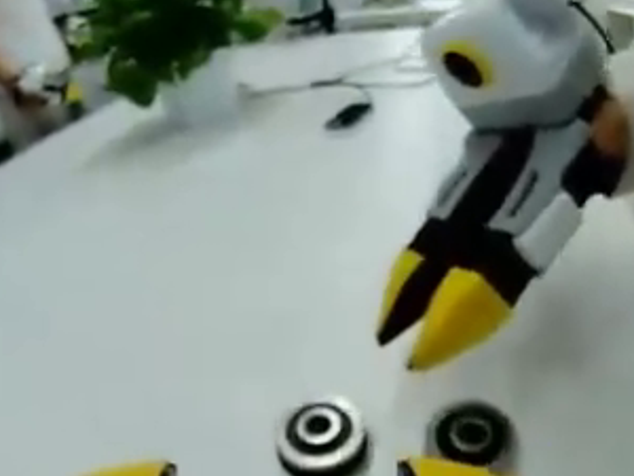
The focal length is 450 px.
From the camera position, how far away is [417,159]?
1.608ft

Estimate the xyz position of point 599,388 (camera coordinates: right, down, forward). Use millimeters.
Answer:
(157, 80, 202)

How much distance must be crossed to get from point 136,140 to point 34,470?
0.672 m

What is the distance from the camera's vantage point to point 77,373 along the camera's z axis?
0.267 metres

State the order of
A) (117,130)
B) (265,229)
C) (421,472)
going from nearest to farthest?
1. (421,472)
2. (265,229)
3. (117,130)

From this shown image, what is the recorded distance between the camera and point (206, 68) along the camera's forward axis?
2.321 ft

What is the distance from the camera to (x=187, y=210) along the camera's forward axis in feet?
1.516

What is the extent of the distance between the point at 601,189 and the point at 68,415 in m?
0.327

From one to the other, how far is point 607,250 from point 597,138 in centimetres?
16.8

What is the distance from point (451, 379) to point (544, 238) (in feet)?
0.328

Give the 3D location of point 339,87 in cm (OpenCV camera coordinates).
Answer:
(4.7, -29.5, 84.8)

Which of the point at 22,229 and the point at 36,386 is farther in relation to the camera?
the point at 22,229

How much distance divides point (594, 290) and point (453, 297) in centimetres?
16.0

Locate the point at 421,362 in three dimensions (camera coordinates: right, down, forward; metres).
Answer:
(0.045, 0.053, 0.184)

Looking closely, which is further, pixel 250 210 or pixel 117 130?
pixel 117 130

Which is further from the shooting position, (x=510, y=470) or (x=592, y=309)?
(x=592, y=309)

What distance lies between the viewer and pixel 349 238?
0.367 metres

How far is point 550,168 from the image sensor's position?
0.578 ft

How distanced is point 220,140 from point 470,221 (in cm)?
51.2

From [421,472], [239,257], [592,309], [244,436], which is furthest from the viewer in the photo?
[239,257]

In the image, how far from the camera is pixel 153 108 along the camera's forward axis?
997 mm

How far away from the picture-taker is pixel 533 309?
0.264m

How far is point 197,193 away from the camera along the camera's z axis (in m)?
0.496
